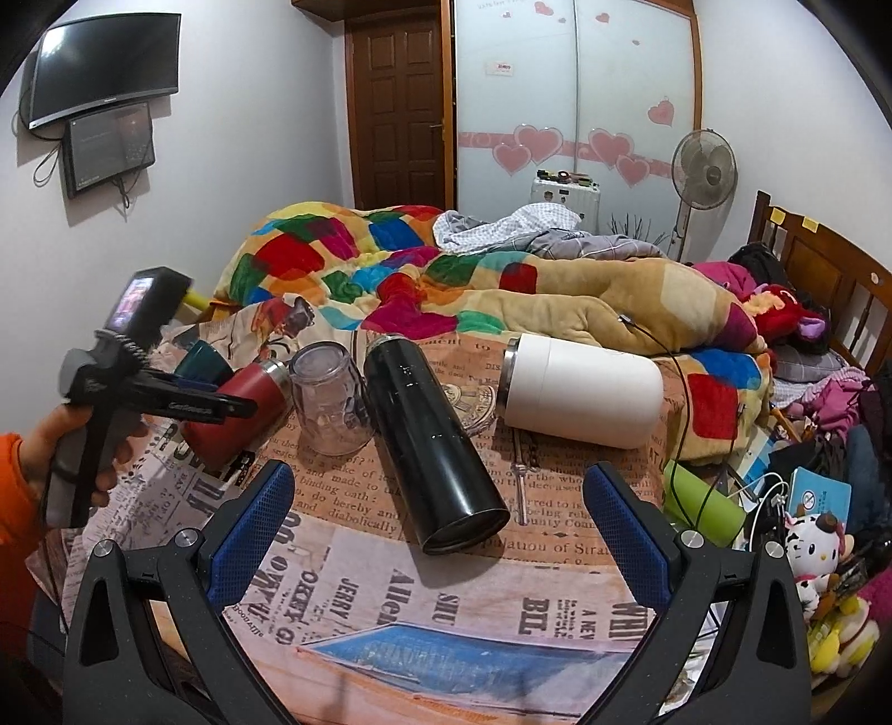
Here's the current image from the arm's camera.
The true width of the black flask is 0.058 m.
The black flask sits 0.230 m from the camera.
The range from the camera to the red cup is 0.269 m.
